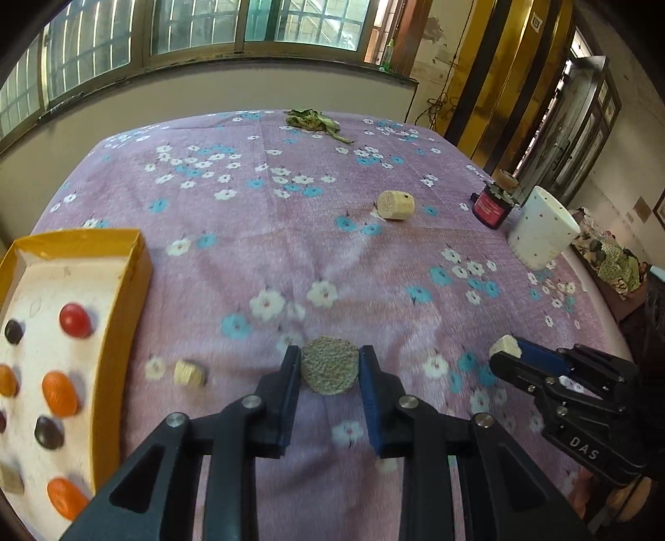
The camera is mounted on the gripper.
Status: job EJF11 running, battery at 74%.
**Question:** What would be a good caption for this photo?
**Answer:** Robot grippers work over a flowered purple tablecloth beside a tray of small fruits and vegetables.

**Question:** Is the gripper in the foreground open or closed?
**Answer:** It is partly closed, with its jaws around a round tan piece.

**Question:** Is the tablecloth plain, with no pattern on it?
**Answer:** No, it has a floral pattern.

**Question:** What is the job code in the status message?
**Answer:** EJF11

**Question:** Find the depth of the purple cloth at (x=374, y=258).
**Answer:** ~0.242 m

